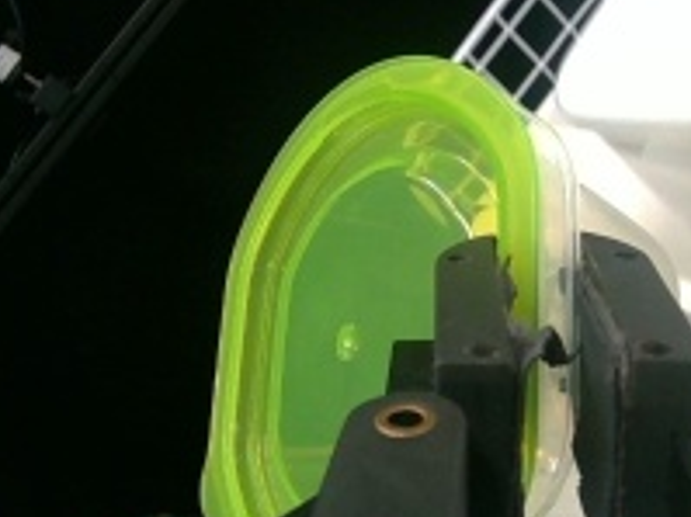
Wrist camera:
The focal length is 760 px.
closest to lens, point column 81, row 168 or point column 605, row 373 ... Point column 605, row 373.
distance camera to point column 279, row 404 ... 204 mm.
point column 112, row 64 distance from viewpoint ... 1101 mm.
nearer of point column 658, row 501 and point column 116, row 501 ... Point column 658, row 501.
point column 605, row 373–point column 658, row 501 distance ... 14 mm.
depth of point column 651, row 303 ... 85 mm.
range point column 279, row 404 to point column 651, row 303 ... 134 mm.
